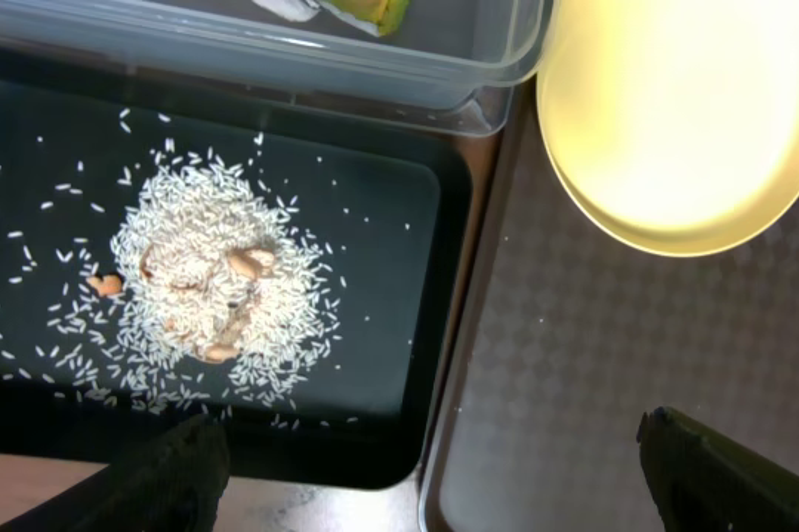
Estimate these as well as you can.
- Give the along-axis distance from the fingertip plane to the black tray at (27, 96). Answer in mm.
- The forward distance from the fingertips along the gripper's axis to the black tray at (27, 96) is 188 millimetres.
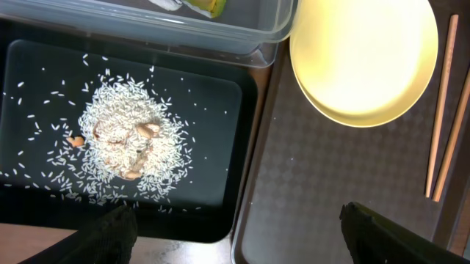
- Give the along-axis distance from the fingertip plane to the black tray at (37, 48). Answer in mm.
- The forward distance from the fingertips along the gripper's axis to the black tray at (37, 48) is 188 millimetres.
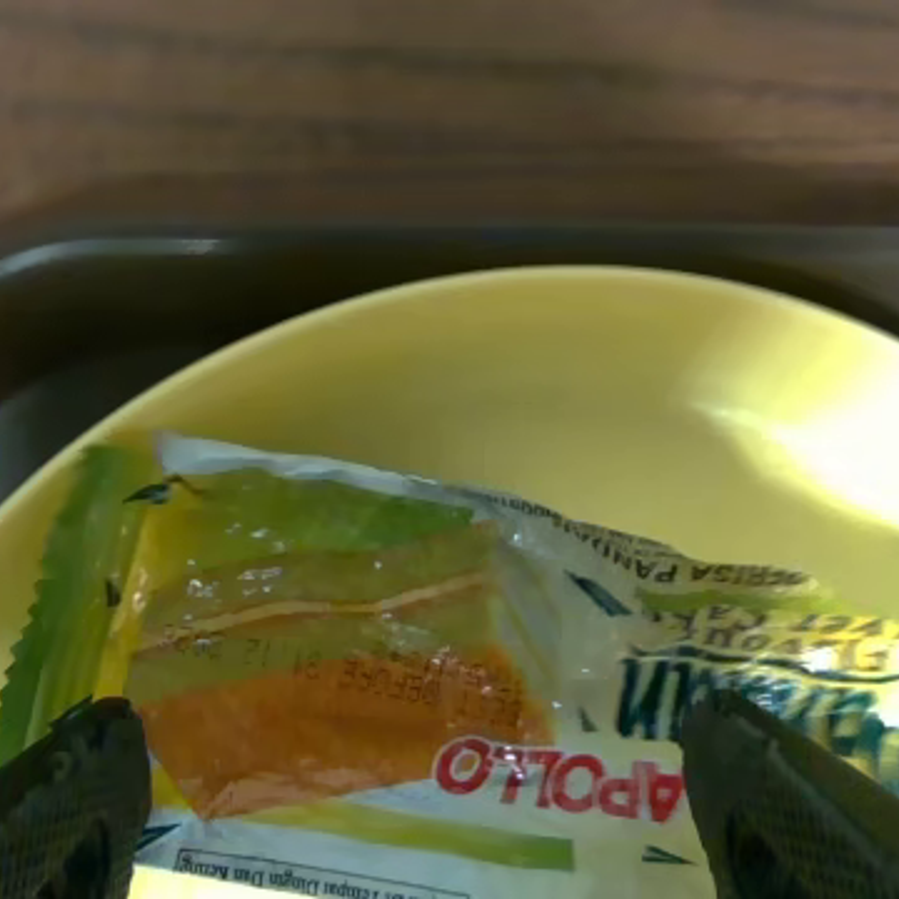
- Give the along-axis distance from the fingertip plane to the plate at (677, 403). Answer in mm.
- The forward distance from the fingertips along the gripper's axis to the plate at (677, 403) is 30 millimetres.
